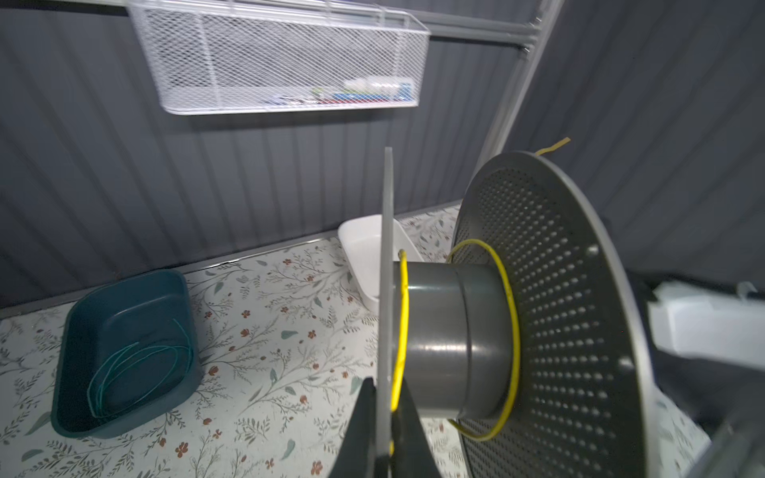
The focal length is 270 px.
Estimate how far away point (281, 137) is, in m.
0.554
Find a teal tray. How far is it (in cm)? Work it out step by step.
Position in the image: (83, 315)
Edges: (106, 285), (133, 428)
Apparent size = √((133 − 106)² + (428 − 285)²) = 146 px
True size ≈ 24.5 cm
Distance = focal length × true size ÷ apparent size = 270 × 24.5 ÷ 146 = 45.3 cm
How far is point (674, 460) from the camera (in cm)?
45.6
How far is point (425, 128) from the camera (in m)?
0.702
